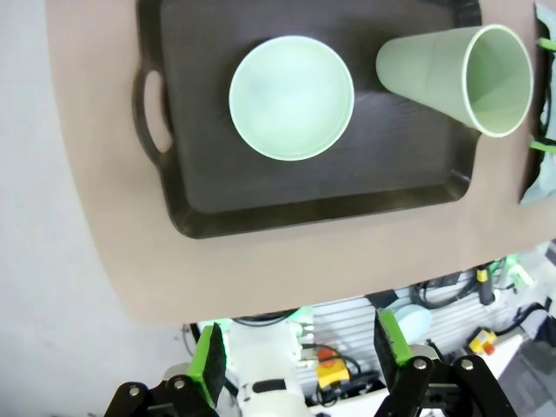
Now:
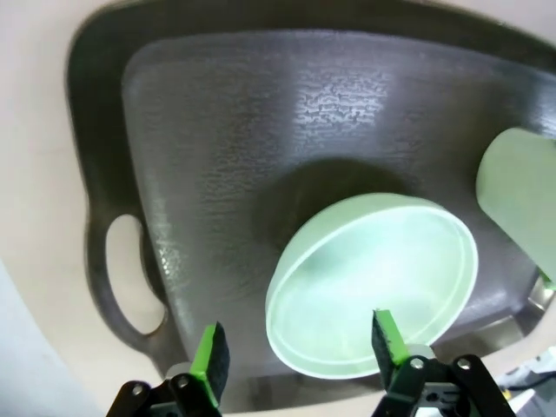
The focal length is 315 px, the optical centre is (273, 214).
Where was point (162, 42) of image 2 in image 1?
out of view
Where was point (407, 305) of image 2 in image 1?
[310, 123]
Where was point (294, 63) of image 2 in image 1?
out of view
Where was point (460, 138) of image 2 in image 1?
[329, 25]
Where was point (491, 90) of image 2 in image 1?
out of view
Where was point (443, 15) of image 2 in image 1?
out of view
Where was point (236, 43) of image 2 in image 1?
out of view
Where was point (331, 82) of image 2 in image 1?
out of view
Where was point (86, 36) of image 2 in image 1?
out of view
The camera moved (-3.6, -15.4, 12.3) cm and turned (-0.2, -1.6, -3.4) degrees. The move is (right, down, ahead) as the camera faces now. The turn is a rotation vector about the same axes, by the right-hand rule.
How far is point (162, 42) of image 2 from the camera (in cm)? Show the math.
Match in image 1: out of view, so can't triangulate
Depth by eye ~ 11.6 cm
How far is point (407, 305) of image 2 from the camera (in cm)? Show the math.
Match in image 1: (310, 123)
Lens distortion: too large to triangulate
Depth by eye ~ 19.3 cm
